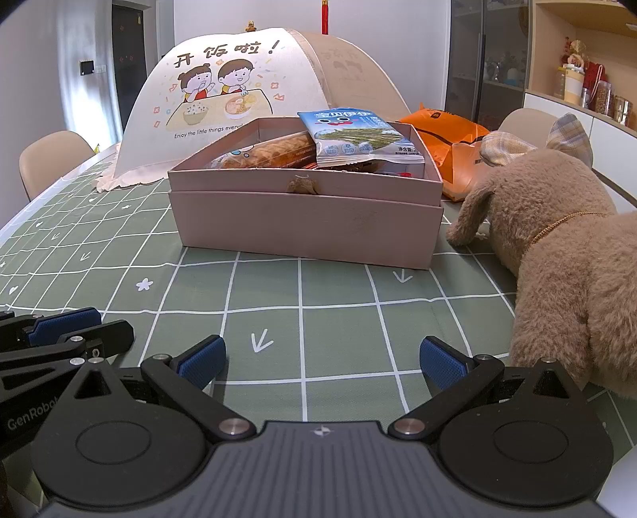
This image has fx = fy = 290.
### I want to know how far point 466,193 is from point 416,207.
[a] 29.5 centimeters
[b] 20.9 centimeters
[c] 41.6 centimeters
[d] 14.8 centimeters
[d]

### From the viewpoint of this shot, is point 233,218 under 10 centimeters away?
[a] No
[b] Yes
[a]

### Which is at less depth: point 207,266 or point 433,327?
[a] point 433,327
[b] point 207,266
[a]

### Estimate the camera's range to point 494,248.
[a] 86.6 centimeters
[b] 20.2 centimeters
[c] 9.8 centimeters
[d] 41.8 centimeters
[b]

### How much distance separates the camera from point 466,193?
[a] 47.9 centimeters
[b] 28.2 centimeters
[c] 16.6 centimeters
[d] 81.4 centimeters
[b]

